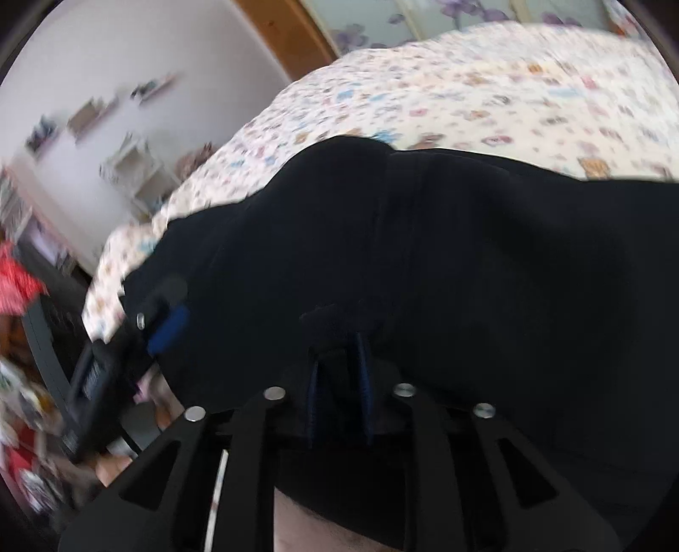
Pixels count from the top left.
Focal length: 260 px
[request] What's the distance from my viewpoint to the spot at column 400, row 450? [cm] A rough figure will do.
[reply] The range from the camera to the spot at column 400, row 450 is 6 cm.
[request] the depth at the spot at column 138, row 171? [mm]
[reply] The spot at column 138, row 171 has a depth from the camera of 1460 mm.
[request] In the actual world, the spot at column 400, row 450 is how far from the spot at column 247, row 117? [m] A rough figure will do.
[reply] The distance from the spot at column 400, row 450 to the spot at column 247, row 117 is 3.07 m.
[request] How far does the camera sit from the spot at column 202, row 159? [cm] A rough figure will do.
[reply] From the viewpoint of this photo, the spot at column 202, row 159 is 186 cm away.
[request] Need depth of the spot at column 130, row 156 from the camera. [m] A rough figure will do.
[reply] The spot at column 130, row 156 has a depth from the camera of 1.37 m.
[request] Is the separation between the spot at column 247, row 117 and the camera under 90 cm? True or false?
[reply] false
